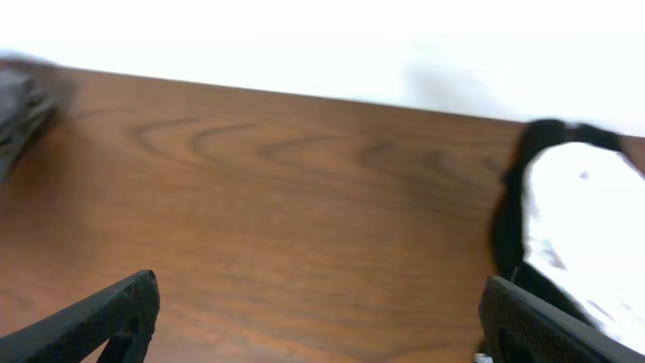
Where does the white cloth at (583, 203) sit laterally compared with the fingertips (centimetres)?
Answer: right 30.7 centimetres
Is the gripper going to be short of the white cloth at (583, 203) even after moving 50 centimetres in the direction it points? True or false?
Answer: false
